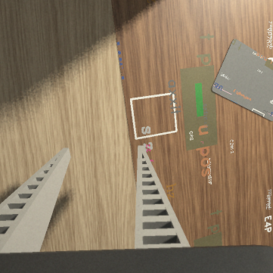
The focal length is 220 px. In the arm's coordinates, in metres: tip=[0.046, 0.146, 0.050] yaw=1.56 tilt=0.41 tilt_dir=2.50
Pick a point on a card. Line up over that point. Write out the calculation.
Card: at (252, 81)
Where the gripper would land: (99, 136)
Offset right in the image ~ 0.156 m
Offset up in the image ~ 0.045 m
Image right, in the arm's axes = (cos(yaw), sin(yaw)) = (cos(1.56), sin(1.56)) = (0.011, 1.000)
Image up, in the arm's axes = (-sin(yaw), cos(yaw)) = (-1.000, 0.011)
Move = offset right * image right + offset up * image up = 0.156 * (0.011, 1.000) + 0.045 * (-1.000, 0.011) = (-0.043, 0.156) m
New position = tip + move = (0.046, 0.146) + (-0.043, 0.156) = (0.003, 0.302) m
Length of the move = sqrt((-0.043)**2 + 0.156**2) = 0.162 m
Lined up to begin with (within 0.02 m)? 0.162 >= 0.02, so no
